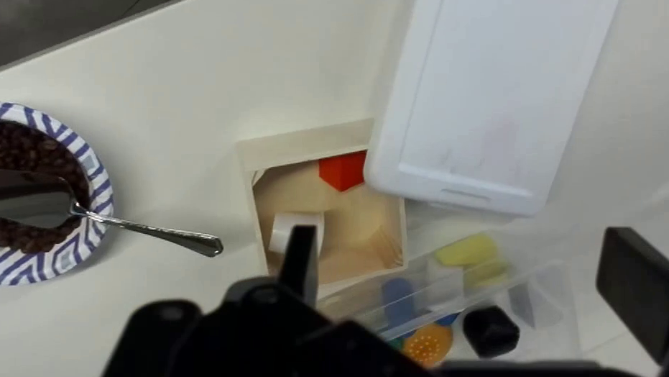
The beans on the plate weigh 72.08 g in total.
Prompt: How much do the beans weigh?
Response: 72.08 g

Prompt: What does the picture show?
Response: A gripper hovers over a white surface with an open wooden box, a plate of brown beans with a metal serving utensil, and a clear container of colourful objects with a white lid.

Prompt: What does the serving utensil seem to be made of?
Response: It seems to be made of shiny metal.

Prompt: how far away is the white lid seen at (x=504, y=68) from the camera in this shot
Response: 45.5 centimetres

Prompt: What's the as-the-crow-flies distance from the white lid seen at (x=504, y=68) to the spot at (x=75, y=198)?
Response: 37.3 centimetres

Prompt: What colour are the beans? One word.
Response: Brown

